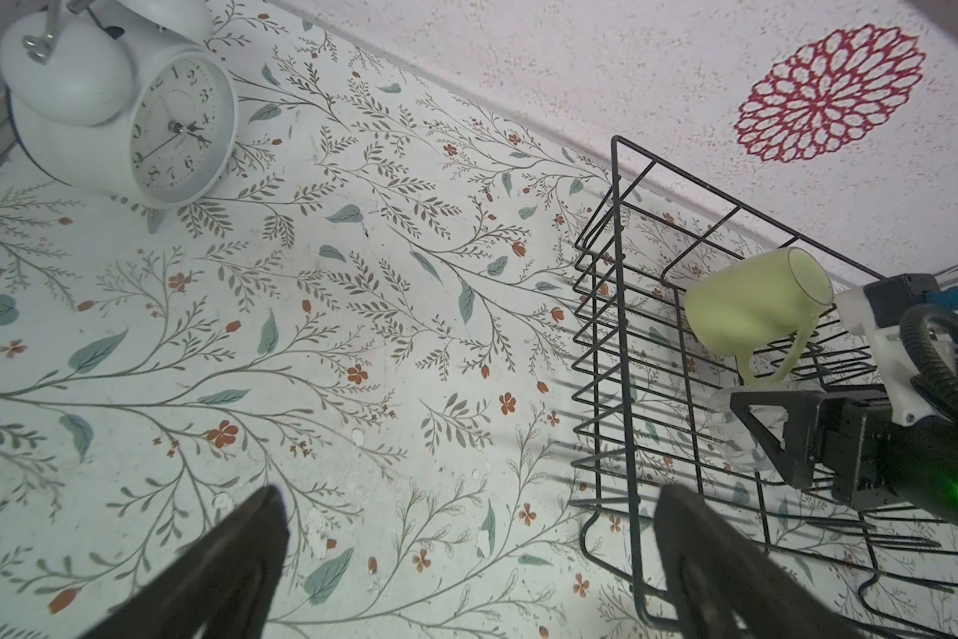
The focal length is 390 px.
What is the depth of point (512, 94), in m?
0.489
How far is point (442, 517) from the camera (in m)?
0.277
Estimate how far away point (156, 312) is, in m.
0.261
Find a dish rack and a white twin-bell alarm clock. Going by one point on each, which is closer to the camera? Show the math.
Dish rack: at (645, 252), depth: about 46.9 cm
White twin-bell alarm clock: at (123, 102), depth: about 20.2 cm
Comparison: 20.2 < 46.9
Closer to the camera: white twin-bell alarm clock
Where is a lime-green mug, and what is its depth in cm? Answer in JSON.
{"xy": [766, 296], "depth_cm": 36.1}
